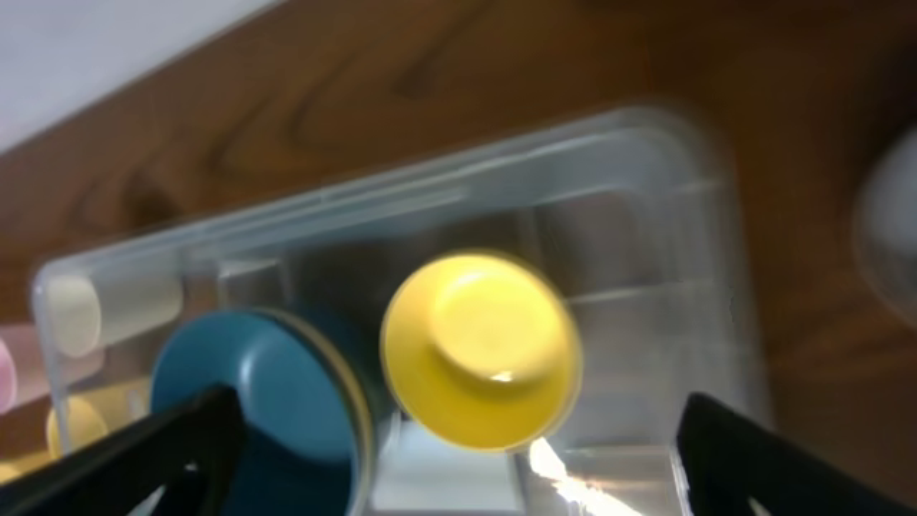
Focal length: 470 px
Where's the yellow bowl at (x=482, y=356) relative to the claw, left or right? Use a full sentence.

In this image, the yellow bowl at (x=482, y=356) sits on the gripper's right.

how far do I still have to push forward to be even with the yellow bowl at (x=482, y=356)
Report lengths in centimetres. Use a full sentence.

Along the gripper's pointing direction, the yellow bowl at (x=482, y=356) lies ahead of the fingertips by 18.4 centimeters.

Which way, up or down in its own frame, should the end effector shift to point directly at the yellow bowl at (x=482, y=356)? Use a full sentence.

For pointing at the yellow bowl at (x=482, y=356), the required vertical shift in the tool frame is down.

